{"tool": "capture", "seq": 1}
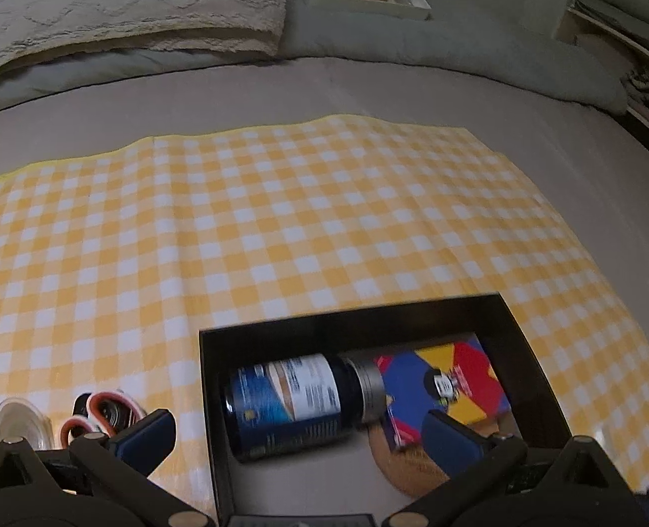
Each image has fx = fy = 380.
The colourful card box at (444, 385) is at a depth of 21.1 centimetres.
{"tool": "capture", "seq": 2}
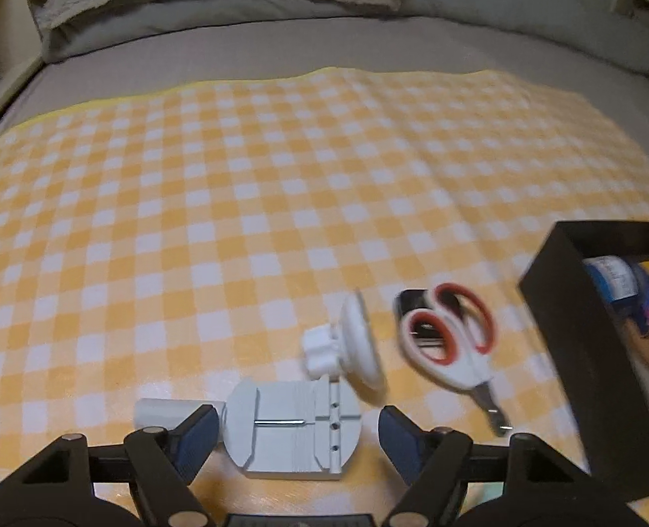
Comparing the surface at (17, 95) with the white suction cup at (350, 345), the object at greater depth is the surface at (17, 95).
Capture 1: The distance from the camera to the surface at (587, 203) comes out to 46.6 centimetres.
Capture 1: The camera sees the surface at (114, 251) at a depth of 30.0 centimetres.
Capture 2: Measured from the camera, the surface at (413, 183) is 31.5 centimetres away.
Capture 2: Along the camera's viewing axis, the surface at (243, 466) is 13.1 centimetres out.
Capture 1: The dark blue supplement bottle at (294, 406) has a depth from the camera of 17.7 centimetres.
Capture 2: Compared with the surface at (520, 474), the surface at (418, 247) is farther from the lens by 20.4 centimetres.
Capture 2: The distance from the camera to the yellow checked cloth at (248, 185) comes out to 30.3 centimetres.
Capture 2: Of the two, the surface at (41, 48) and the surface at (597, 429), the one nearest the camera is the surface at (597, 429).
